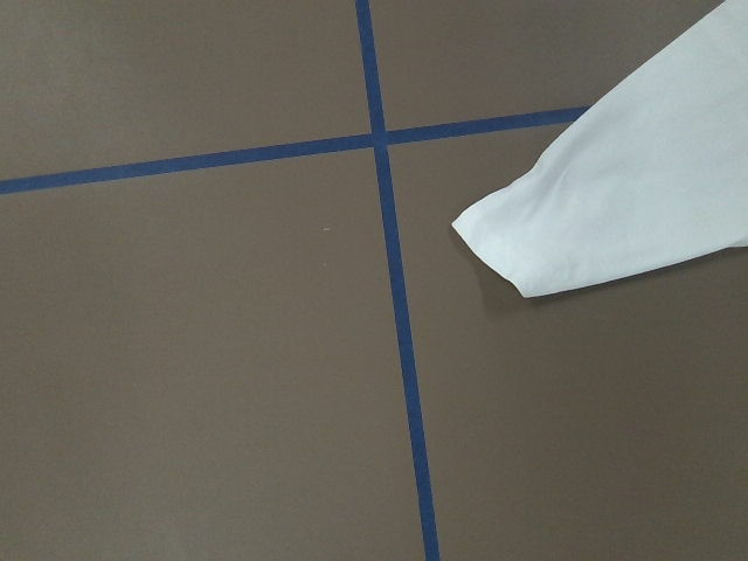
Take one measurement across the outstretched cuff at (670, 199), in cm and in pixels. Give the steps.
Actual size ~ 13.3 cm
Edge pixels: (592, 105), (713, 252)
Apparent size = sqrt((713 - 592)**2 + (252 - 105)**2) = 190 px
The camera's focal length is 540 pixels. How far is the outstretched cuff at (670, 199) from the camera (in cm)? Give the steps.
Distance from the camera = focal length * actual size / apparent size = 540 * 13.3 / 190 = 37.8 cm
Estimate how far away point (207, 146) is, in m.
0.392
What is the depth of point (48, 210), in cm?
39.1
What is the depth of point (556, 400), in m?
0.381
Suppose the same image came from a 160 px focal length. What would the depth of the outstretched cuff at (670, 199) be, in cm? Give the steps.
Distance from the camera = focal length * actual size / apparent size = 160 * 13.3 / 190 = 11.2 cm
